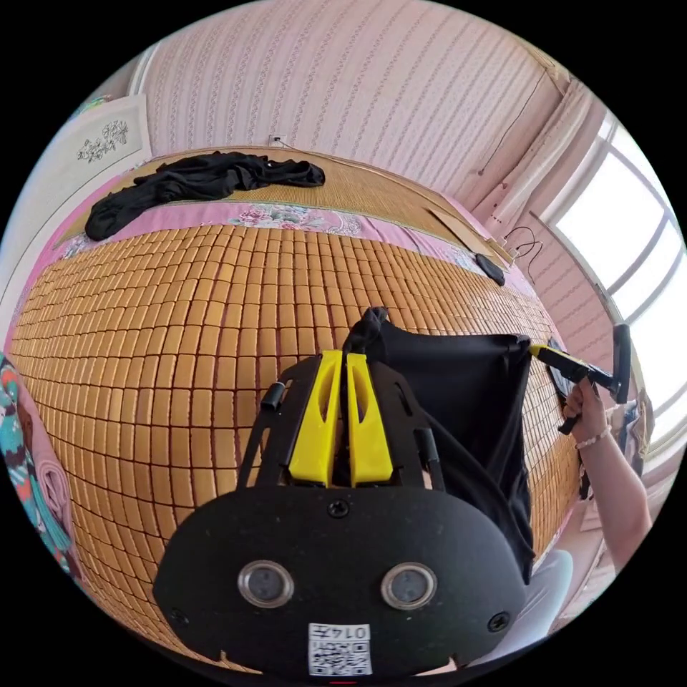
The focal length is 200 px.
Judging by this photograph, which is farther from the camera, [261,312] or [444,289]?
[444,289]

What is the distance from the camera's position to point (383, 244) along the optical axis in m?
0.449

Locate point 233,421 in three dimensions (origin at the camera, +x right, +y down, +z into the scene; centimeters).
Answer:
(-12.1, 7.6, 19.0)

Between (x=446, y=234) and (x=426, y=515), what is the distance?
90.8 cm

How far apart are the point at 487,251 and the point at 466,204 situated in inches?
43.89

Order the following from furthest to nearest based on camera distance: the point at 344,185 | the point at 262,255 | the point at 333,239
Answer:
the point at 344,185, the point at 333,239, the point at 262,255

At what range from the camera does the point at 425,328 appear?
35.0 centimetres

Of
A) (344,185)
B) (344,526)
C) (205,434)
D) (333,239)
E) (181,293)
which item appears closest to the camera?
(344,526)

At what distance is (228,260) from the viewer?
0.287 meters

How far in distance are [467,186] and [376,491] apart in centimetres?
216.4

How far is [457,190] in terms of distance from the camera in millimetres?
1258

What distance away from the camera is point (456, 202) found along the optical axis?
1.220 meters

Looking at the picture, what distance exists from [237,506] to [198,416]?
18.5 cm

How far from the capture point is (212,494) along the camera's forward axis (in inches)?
5.68

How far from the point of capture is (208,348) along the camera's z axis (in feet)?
0.701

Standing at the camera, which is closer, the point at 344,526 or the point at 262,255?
the point at 344,526

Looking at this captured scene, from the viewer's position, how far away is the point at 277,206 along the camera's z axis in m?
0.423

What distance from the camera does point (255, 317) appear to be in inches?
10.16

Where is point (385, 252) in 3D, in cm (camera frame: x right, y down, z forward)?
(9.2, -22.7, 43.2)

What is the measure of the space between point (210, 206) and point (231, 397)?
1.612ft

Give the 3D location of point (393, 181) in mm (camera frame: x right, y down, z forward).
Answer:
(283, -989, 911)

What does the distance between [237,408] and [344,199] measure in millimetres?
672

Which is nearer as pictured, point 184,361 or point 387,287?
point 184,361
